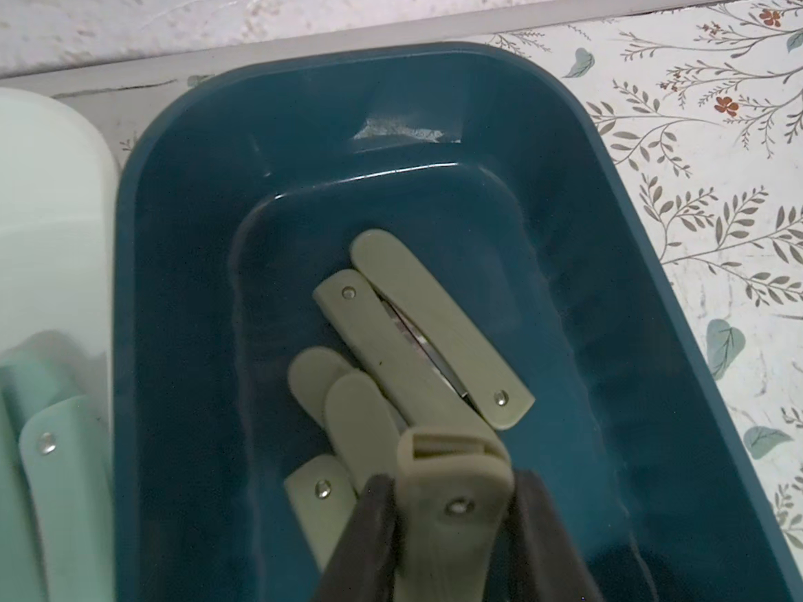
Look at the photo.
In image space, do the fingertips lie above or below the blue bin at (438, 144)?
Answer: The fingertips appear below the blue bin at (438, 144) in the photo.
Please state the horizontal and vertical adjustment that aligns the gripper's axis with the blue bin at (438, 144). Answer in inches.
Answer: Move 0.5 inches left and 1.0 inches up.
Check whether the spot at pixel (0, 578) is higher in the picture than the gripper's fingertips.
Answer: No.
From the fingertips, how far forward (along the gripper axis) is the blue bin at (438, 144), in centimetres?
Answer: About 15.0 centimetres.
